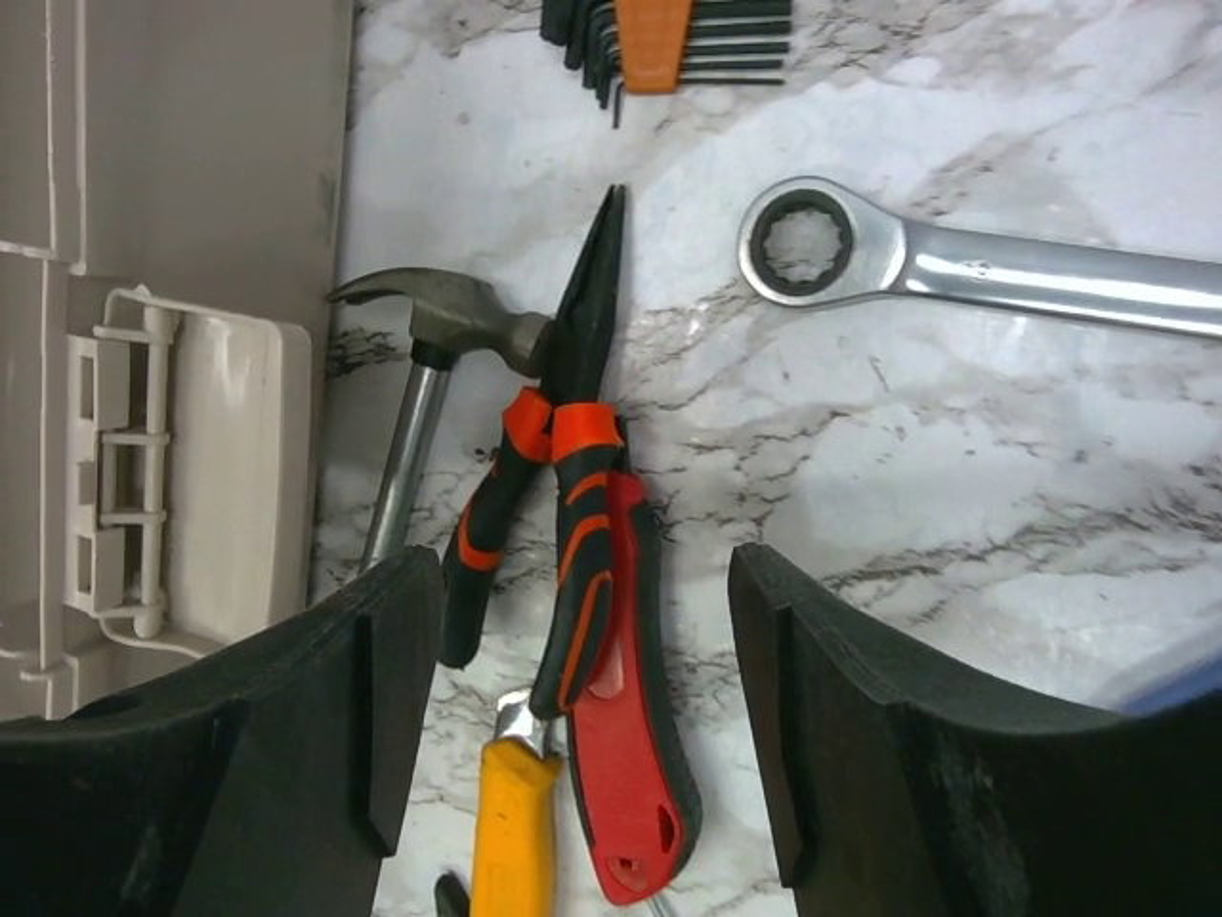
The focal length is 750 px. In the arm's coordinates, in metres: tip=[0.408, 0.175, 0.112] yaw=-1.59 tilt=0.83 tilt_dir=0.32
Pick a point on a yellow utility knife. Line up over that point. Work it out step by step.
Yellow utility knife: pixel (516, 831)
Going straight down, the gripper lands at: (698, 495)
Error right in the picture ≈ -0.061 m
Error up in the picture ≈ -0.118 m
Picture right, in the arm's axes = (cos(yaw), sin(yaw)) = (cos(-1.59), sin(-1.59)) = (-0.019, -1.000)
Picture up, in the arm's axes = (-sin(yaw), cos(yaw)) = (1.000, -0.019)
Move = error right · picture right + error up · picture up = -0.061 · (-0.019, -1.000) + (-0.118) · (1.000, -0.019) = (-0.117, 0.063) m
New position = tip + move = (0.408, 0.175) + (-0.117, 0.063) = (0.291, 0.238) m
Length of the move = √((-0.117)² + 0.063²) = 0.133 m
Lined up to begin with (within 0.02 m)? 0.133 ≥ 0.02, so no
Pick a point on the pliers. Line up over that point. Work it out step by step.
Pliers: pixel (558, 421)
Going straight down, the gripper lands at: (698, 495)
Error right in the picture ≈ -0.036 m
Error up in the picture ≈ 0.024 m
Picture right, in the arm's axes = (cos(yaw), sin(yaw)) = (cos(-1.59), sin(-1.59)) = (-0.019, -1.000)
Picture up, in the arm's axes = (-sin(yaw), cos(yaw)) = (1.000, -0.019)
Move = error right · picture right + error up · picture up = -0.036 · (-0.019, -1.000) + 0.024 · (1.000, -0.019) = (0.025, 0.036) m
New position = tip + move = (0.408, 0.175) + (0.025, 0.036) = (0.433, 0.211) m
Length of the move = √(0.025² + 0.036²) = 0.044 m
Lined up to begin with (within 0.02 m)? 0.044 ≥ 0.02, so no
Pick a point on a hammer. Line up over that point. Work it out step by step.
Hammer: pixel (461, 316)
Going straight down, the gripper lands at: (698, 495)
Error right in the picture ≈ -0.070 m
Error up in the picture ≈ 0.057 m
Picture right, in the arm's axes = (cos(yaw), sin(yaw)) = (cos(-1.59), sin(-1.59)) = (-0.019, -1.000)
Picture up, in the arm's axes = (-sin(yaw), cos(yaw)) = (1.000, -0.019)
Move = error right · picture right + error up · picture up = -0.070 · (-0.019, -1.000) + 0.057 · (1.000, -0.019) = (0.058, 0.069) m
New position = tip + move = (0.408, 0.175) + (0.058, 0.069) = (0.466, 0.244) m
Length of the move = √(0.058² + 0.069²) = 0.090 m
Lined up to begin with (within 0.02 m)? 0.090 ≥ 0.02, so no
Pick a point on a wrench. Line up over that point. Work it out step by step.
Wrench: pixel (892, 256)
Going straight down, the gripper lands at: (698, 495)
Error right in the picture ≈ 0.057 m
Error up in the picture ≈ 0.069 m
Picture right, in the arm's axes = (cos(yaw), sin(yaw)) = (cos(-1.59), sin(-1.59)) = (-0.019, -1.000)
Picture up, in the arm's axes = (-sin(yaw), cos(yaw)) = (1.000, -0.019)
Move = error right · picture right + error up · picture up = 0.057 · (-0.019, -1.000) + 0.069 · (1.000, -0.019) = (0.068, -0.058) m
New position = tip + move = (0.408, 0.175) + (0.068, -0.058) = (0.476, 0.117) m
Length of the move = √(0.068² + (-0.058)²) = 0.089 m
Lined up to begin with (within 0.02 m)? 0.089 ≥ 0.02, so no
